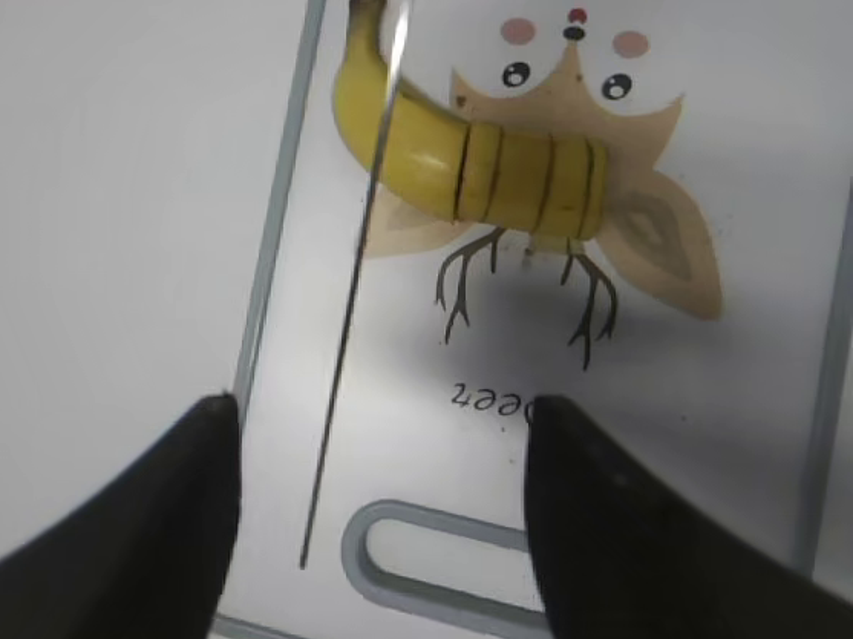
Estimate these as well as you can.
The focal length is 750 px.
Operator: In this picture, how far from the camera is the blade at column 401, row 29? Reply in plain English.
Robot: I'd estimate 31.8 cm.
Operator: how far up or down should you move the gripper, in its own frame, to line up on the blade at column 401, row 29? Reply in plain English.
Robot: 4.8 cm up in the wrist view.
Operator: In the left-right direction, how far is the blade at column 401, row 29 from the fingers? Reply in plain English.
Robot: From here, 1.2 cm to the right.
